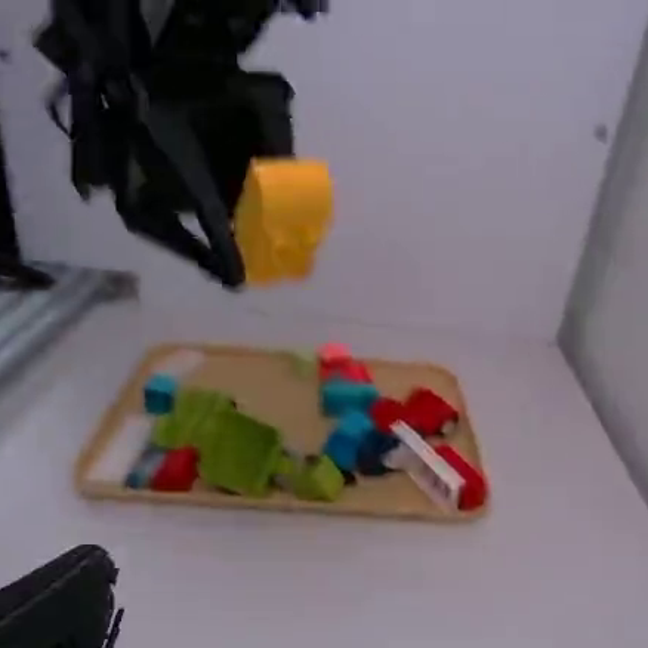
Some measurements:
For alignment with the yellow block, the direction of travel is left.
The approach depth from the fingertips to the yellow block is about one hundred forty-three millimetres.
